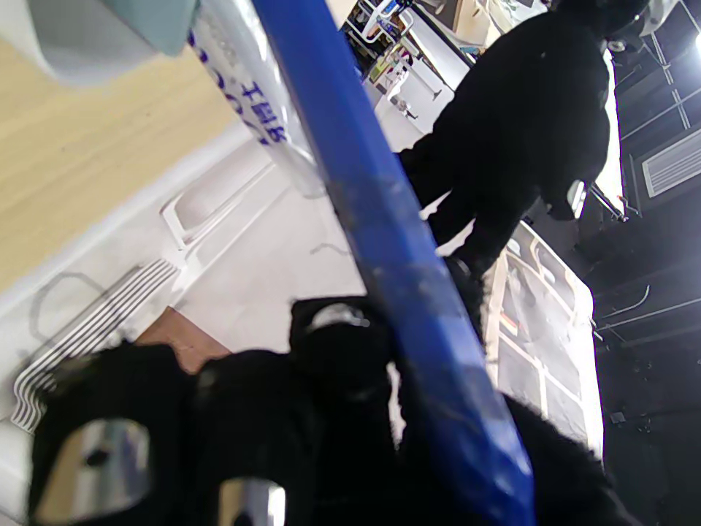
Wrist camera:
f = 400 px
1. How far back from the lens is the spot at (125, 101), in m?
Roughly 0.370 m.
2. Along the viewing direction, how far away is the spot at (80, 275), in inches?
The camera is 19.7 in from the spot at (80, 275).
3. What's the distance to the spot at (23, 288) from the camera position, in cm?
I'd say 44.5 cm.
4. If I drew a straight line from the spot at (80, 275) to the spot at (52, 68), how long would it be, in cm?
The distance is about 48.8 cm.
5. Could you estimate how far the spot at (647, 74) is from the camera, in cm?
Around 425.4 cm.
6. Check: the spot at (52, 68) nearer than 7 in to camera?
yes
